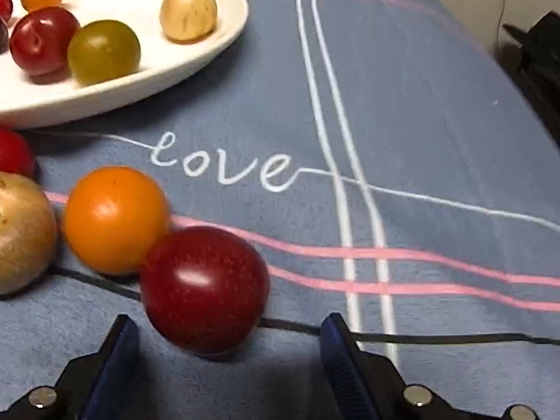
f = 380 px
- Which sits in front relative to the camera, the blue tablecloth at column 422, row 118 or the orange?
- The orange.
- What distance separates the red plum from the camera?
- 100 millimetres.
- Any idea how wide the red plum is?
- 37 millimetres.
